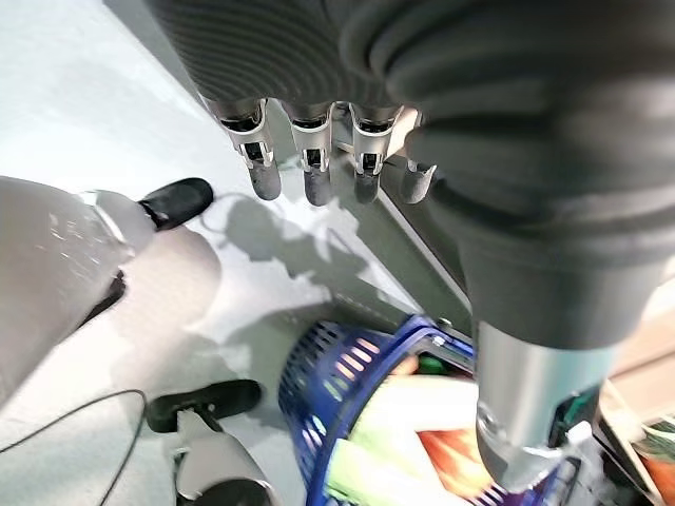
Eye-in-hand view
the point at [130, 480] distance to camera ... 63.8 centimeters
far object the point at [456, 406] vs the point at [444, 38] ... The point at [456, 406]
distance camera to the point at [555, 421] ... 7.9 centimeters
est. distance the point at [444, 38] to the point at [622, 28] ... 2.1 centimeters
